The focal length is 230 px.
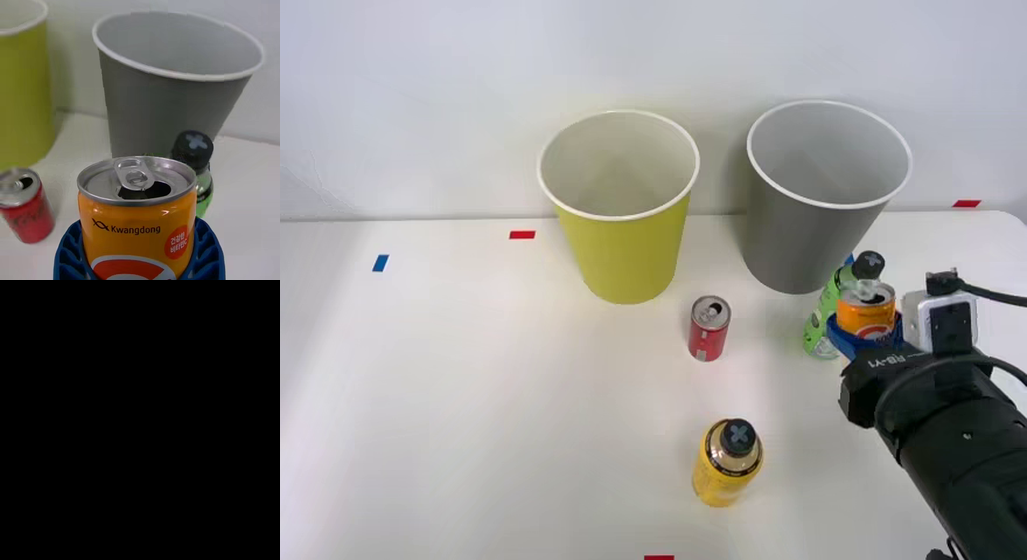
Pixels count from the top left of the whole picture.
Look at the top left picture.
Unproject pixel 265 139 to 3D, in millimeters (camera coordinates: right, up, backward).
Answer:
(277, 0, -505)

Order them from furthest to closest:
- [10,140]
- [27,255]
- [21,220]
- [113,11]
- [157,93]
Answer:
[113,11] > [10,140] > [27,255] > [21,220] > [157,93]

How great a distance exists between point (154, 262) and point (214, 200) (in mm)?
322

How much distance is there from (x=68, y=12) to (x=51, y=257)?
0.368m

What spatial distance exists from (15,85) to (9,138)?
8.8cm

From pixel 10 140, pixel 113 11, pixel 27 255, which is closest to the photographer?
pixel 27 255

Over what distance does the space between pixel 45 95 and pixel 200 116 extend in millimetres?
242

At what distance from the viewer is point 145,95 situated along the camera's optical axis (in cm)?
23.8

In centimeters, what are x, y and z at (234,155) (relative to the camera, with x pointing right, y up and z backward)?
(19.2, -3.2, -46.5)

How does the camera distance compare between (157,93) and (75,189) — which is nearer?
(157,93)

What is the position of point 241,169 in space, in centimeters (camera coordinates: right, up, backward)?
(19.7, -5.6, -44.0)

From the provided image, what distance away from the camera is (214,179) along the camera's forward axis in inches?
16.38

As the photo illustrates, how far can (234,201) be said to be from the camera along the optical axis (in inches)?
15.20

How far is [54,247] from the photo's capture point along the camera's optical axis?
1.003 feet

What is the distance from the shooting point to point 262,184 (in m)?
0.418

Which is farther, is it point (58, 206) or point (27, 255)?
point (58, 206)

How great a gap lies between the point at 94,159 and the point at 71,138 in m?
0.074

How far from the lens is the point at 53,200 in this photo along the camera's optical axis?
35.5 centimetres

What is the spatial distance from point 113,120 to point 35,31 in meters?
0.145

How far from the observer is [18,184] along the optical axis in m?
0.254

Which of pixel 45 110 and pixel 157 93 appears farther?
pixel 45 110

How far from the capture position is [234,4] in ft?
1.097

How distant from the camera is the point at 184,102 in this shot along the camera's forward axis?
9.27 inches
